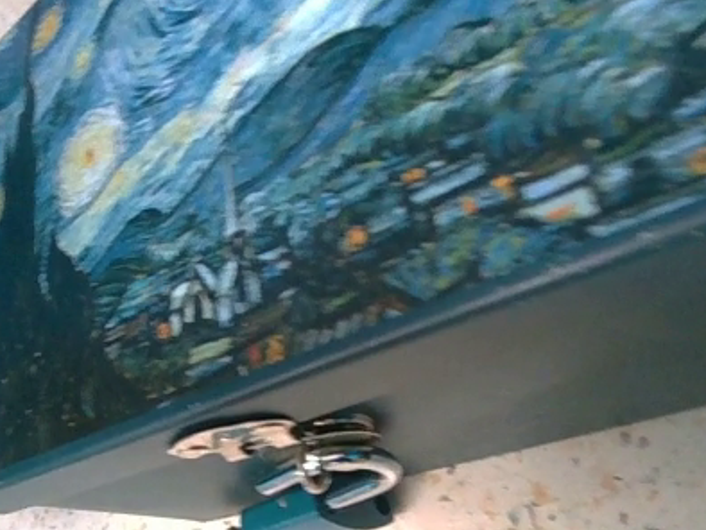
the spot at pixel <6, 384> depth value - 5.1in
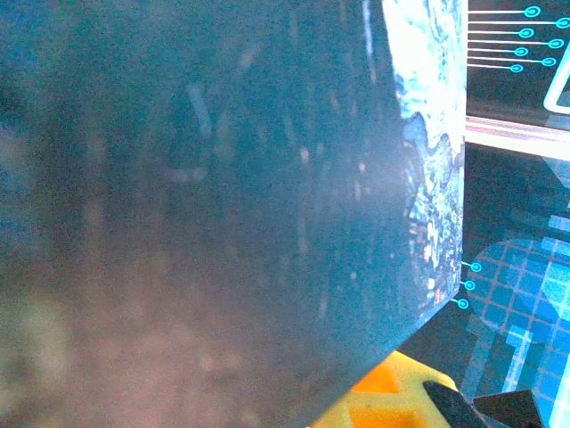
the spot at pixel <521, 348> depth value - 23.2in
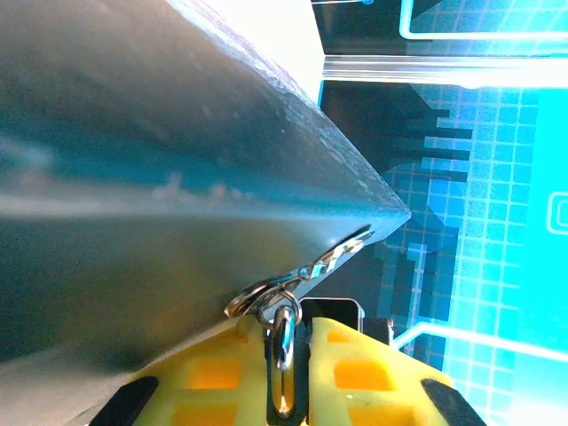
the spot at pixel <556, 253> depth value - 23.7in
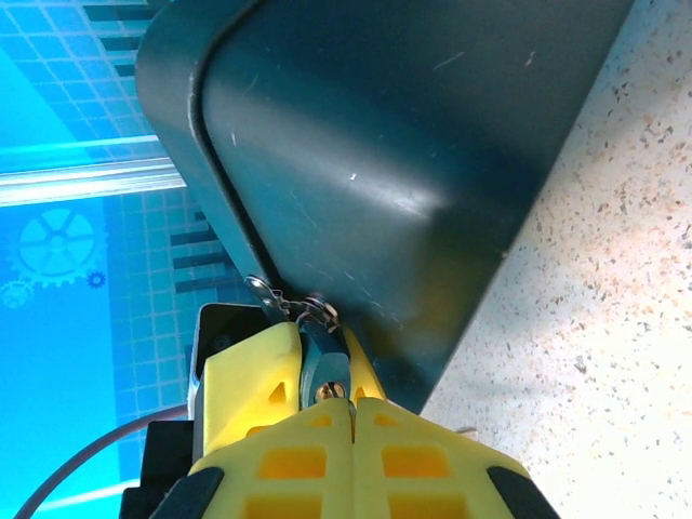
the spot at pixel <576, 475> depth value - 8.7in
